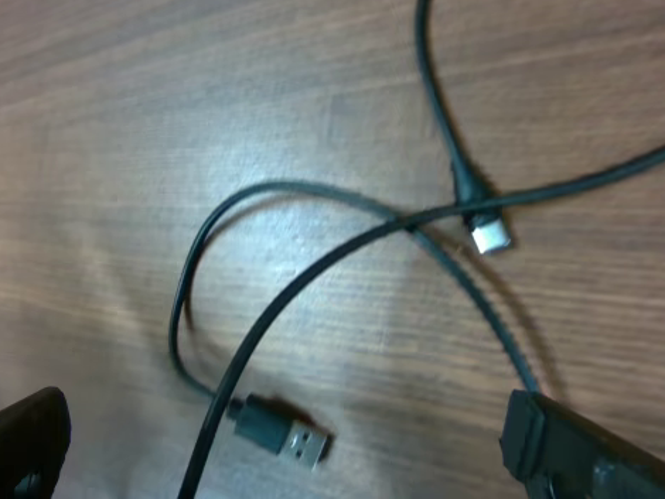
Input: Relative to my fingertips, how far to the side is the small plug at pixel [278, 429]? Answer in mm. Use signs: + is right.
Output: -5
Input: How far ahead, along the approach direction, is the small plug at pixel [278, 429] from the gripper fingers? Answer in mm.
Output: 39
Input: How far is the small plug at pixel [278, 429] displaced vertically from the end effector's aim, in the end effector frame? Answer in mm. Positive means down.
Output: 46
